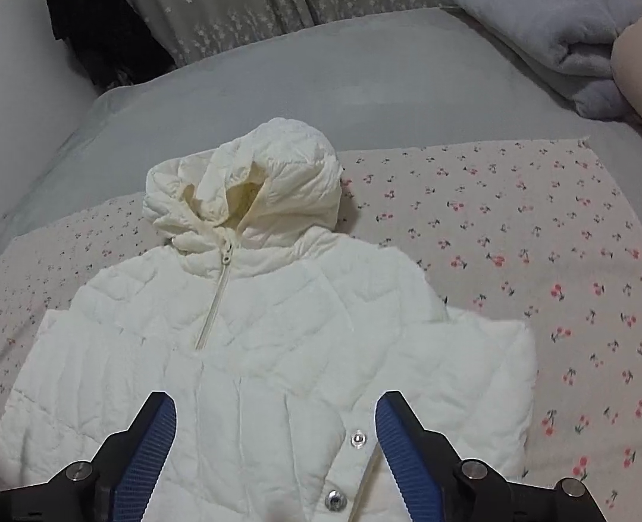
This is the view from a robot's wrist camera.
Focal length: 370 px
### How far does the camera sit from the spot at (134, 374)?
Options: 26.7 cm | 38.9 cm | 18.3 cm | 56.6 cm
26.7 cm

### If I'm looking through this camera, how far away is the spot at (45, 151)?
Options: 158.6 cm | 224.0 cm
158.6 cm

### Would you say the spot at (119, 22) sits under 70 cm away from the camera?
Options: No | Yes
No

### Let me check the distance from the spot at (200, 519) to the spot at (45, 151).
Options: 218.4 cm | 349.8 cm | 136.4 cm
218.4 cm

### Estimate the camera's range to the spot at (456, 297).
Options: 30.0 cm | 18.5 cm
30.0 cm

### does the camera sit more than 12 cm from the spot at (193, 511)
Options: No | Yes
Yes

